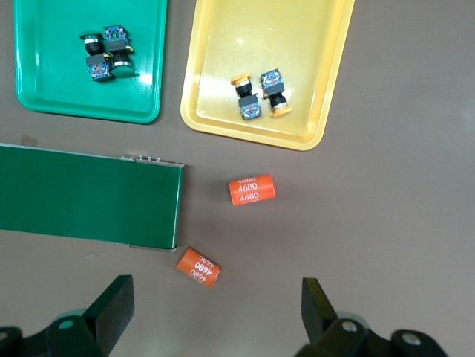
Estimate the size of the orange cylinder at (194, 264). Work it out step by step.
True size ≈ 7.9 cm
Edge pixels: (182, 257), (216, 278)
Size in pixels = √((216 - 182)² + (278 - 257)²) = 40 px
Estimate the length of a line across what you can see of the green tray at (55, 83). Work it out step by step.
True size ≈ 25.6 cm
Edge pixels: (15, 61), (162, 61)
Size in pixels = 162 - 15 = 147 px
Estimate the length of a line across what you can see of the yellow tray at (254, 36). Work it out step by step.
True size ≈ 26.2 cm
Edge pixels: (189, 50), (335, 76)
Size in pixels = √((335 - 189)² + (76 - 50)²) = 148 px
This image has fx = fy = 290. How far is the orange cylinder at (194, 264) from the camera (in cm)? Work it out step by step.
Distance from the camera = focal length × true size / size in pixels = 290 × 7.9 / 40 = 57.3 cm
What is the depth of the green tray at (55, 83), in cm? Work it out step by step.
Distance from the camera = focal length × true size / size in pixels = 290 × 25.6 / 147 = 50.5 cm
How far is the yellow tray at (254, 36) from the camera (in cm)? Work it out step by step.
Distance from the camera = focal length × true size / size in pixels = 290 × 26.2 / 148 = 51.3 cm
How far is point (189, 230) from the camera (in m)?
0.587
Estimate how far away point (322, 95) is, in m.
0.524
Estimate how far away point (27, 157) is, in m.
0.481
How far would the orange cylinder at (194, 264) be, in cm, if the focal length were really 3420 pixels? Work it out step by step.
Distance from the camera = focal length × true size / size in pixels = 3420 × 7.9 / 40 = 675.5 cm
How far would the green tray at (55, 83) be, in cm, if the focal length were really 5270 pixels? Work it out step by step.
Distance from the camera = focal length × true size / size in pixels = 5270 × 25.6 / 147 = 917.8 cm
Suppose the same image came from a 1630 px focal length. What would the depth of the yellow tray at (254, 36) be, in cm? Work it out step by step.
Distance from the camera = focal length × true size / size in pixels = 1630 × 26.2 / 148 = 288.6 cm
